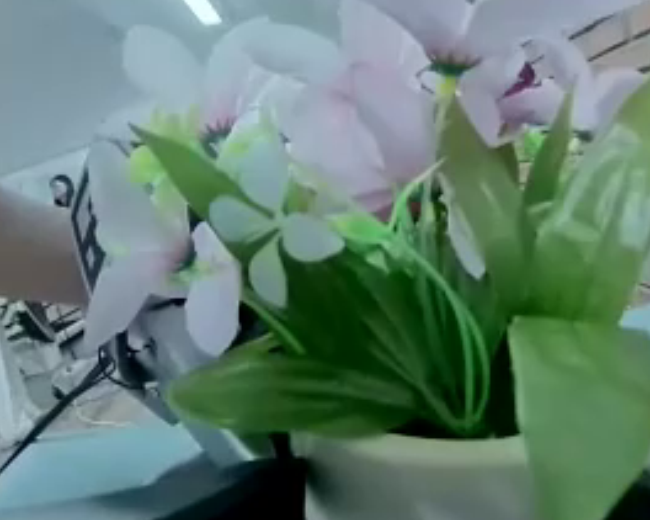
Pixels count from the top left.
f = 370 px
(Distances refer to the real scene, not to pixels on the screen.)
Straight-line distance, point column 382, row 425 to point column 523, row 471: 3.0 cm.
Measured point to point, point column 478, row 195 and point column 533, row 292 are 2.3 cm apart.
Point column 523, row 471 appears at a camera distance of 5.2 cm.
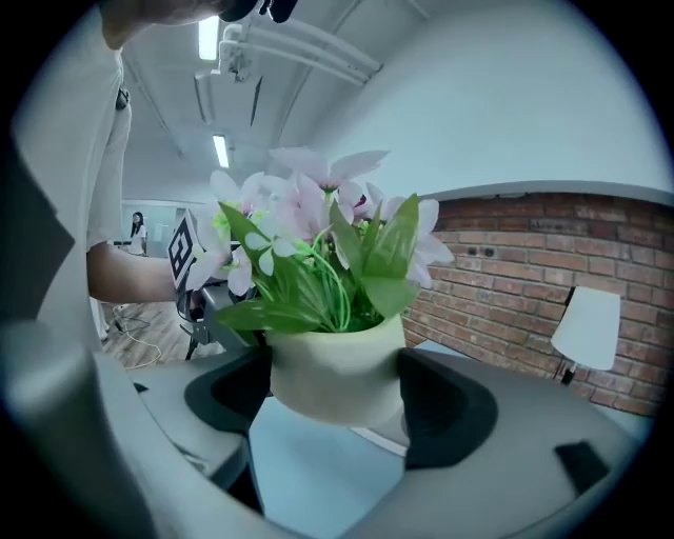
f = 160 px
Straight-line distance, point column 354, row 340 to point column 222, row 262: 8.5 cm.
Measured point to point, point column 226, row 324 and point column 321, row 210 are 7.8 cm apart.
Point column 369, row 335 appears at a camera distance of 6.6 cm.
